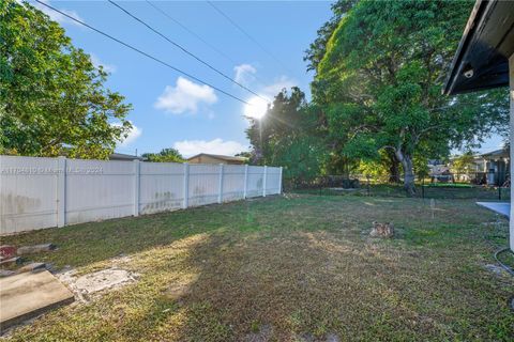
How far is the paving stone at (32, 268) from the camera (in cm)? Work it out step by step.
Opposite edges: (18, 270), (45, 264)
Physical size ≈ 36.5 cm
Size in pixels = sqrt((45 - 18)^2 + (270 - 264)^2) = 28 px
Focal length ≈ 230 px
Depth = focal length * physical size / size in pixels = 230 * 36.5 / 28 = 299.8 cm
